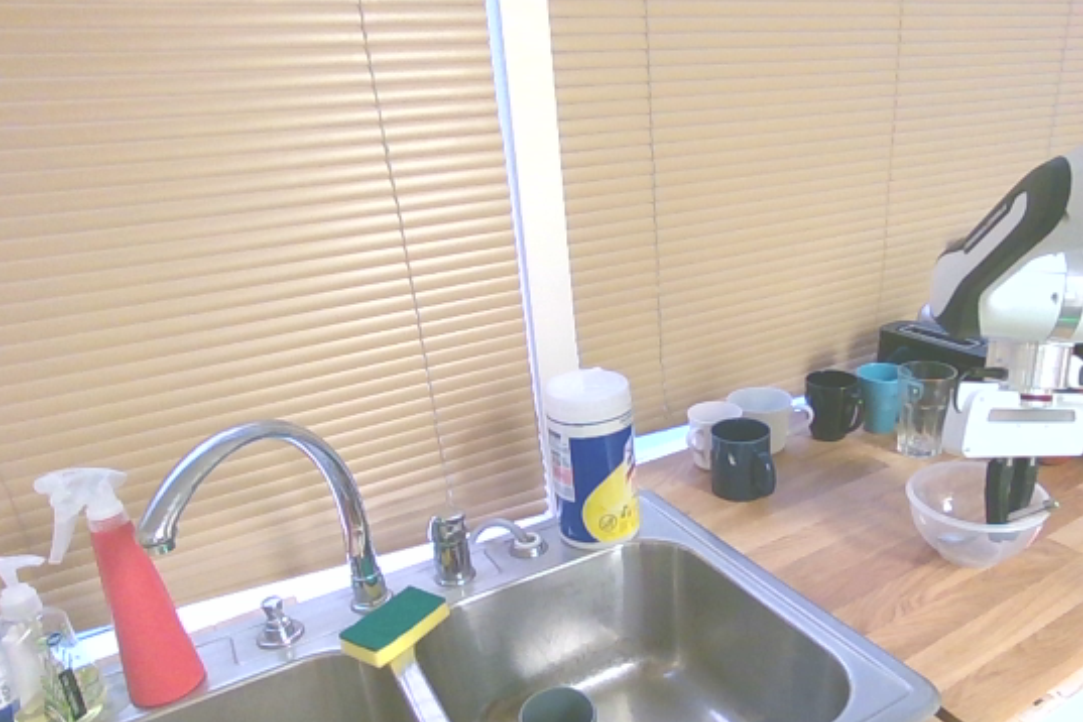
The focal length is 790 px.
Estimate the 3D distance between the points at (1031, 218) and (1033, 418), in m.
0.325
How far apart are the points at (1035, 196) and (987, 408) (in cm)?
28.6
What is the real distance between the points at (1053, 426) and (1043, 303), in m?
0.199
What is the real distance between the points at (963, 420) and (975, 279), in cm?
18.1
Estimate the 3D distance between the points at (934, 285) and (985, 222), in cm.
9.9
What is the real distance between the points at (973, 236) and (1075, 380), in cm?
25.1
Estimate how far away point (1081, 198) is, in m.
0.587
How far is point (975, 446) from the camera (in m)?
0.847
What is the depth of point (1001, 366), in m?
0.863
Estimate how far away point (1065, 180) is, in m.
0.597
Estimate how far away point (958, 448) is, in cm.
84.7
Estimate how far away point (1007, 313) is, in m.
0.760
